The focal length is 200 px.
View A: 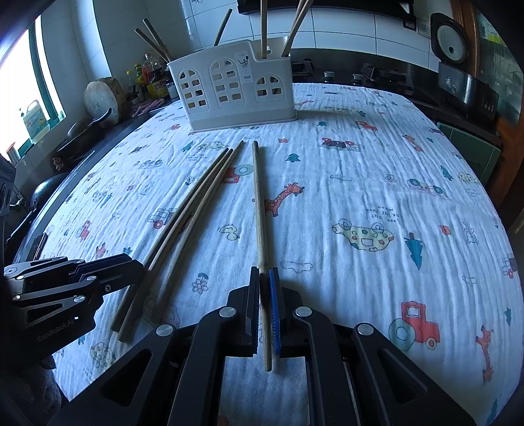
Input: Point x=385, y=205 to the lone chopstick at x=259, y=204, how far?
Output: 4.5 inches
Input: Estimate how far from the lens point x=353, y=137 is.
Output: 9.3 inches
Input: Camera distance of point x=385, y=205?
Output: 6.2 inches
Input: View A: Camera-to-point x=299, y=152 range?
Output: 8.9 inches
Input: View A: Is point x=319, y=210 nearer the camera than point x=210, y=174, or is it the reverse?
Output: point x=319, y=210
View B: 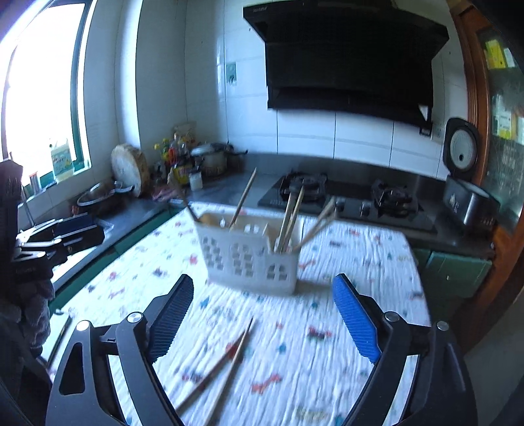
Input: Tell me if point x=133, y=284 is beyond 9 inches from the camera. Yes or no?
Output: yes
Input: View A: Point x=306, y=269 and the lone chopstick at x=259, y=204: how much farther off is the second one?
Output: 1.6 inches
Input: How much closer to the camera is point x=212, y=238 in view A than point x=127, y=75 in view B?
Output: 22.6 inches
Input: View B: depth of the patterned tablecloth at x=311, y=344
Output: 11.1 inches
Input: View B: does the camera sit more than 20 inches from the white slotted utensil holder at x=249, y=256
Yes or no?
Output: no
